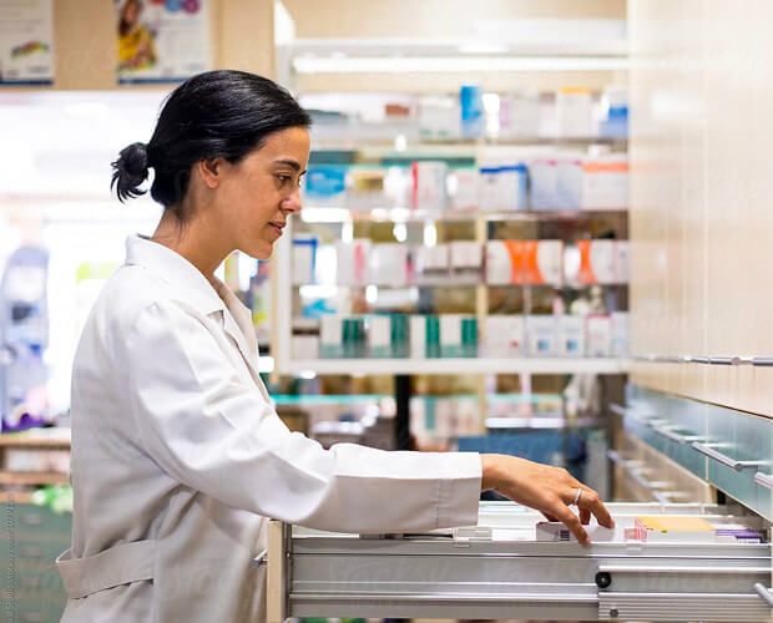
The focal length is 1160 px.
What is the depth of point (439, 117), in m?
4.504
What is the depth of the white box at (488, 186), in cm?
451.2
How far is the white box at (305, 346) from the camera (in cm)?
452.3
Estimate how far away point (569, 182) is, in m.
4.496
